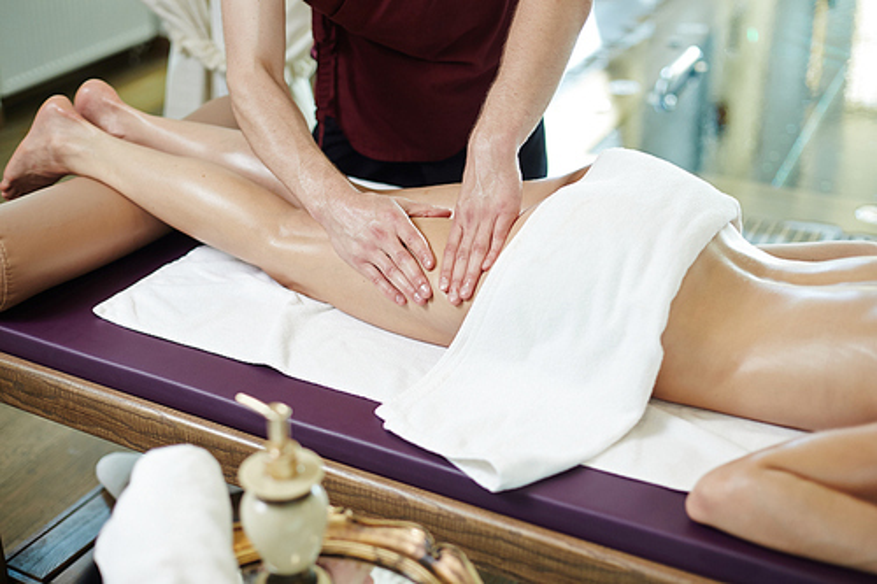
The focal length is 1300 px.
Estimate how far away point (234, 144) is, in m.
2.42
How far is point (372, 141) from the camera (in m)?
2.58
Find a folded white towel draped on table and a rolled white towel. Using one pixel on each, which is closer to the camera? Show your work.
Folded white towel draped on table: pixel (511, 339), depth ≈ 196.3 cm
Rolled white towel: pixel (171, 523), depth ≈ 151.9 cm
Comparison: 151.9 < 196.3
Answer: rolled white towel
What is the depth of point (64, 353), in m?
2.08
